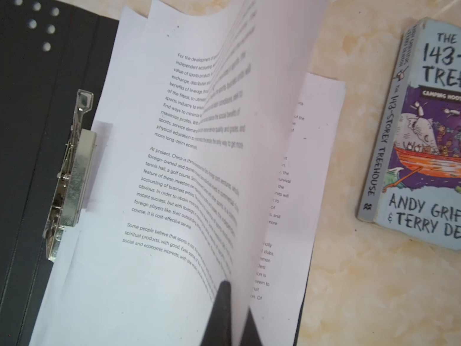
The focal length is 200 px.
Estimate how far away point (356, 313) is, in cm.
19.7
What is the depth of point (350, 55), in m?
0.20
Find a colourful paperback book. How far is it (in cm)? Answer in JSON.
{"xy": [439, 193], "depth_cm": 18.3}
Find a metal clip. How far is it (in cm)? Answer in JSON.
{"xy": [72, 175], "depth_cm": 14.8}
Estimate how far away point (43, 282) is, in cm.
16.5
